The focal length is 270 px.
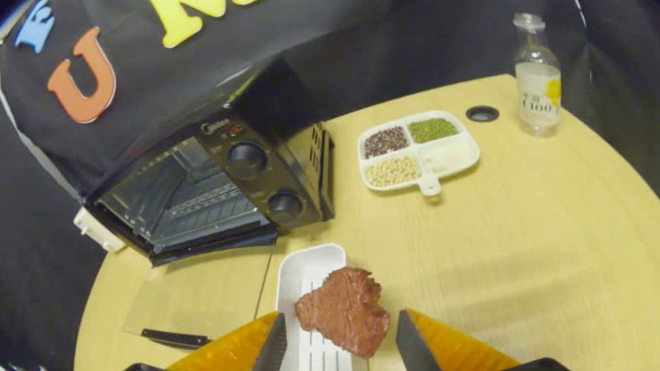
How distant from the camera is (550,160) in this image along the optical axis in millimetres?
267

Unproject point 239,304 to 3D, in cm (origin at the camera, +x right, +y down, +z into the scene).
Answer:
(-11.4, 16.4, 29.3)

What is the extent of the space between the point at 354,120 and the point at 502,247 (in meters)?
0.393

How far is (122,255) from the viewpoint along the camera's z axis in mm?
526

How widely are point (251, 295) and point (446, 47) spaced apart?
26.51 inches

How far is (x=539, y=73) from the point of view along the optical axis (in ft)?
0.773

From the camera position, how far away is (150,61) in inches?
19.74

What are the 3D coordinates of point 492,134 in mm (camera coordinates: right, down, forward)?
(235, -92, 344)

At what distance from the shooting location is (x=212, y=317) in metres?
0.288

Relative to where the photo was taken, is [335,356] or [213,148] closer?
[335,356]

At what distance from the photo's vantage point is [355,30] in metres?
0.498

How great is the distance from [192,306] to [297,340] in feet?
0.670

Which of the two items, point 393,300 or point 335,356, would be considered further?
point 393,300

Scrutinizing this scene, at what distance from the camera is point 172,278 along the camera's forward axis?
38.0 cm

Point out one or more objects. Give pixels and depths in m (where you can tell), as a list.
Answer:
- dark handle [175, 338]: 0.225 m
- clear bottle [538, 81]
- light wood table [538, 272]: 0.181 m
- white ridged tray [307, 362]: 0.189 m
- black toaster oven [216, 183]: 0.437 m
- white four-compartment dish [449, 162]: 0.319 m

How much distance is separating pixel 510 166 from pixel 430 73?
1.280 ft

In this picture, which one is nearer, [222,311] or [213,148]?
[213,148]

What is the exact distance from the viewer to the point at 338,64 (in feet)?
1.812
